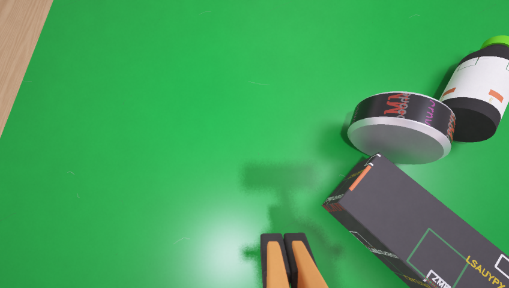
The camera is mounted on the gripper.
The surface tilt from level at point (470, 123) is 90°.
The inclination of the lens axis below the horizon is 72°.
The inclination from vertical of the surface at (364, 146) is 0°.
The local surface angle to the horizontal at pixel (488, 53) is 39°.
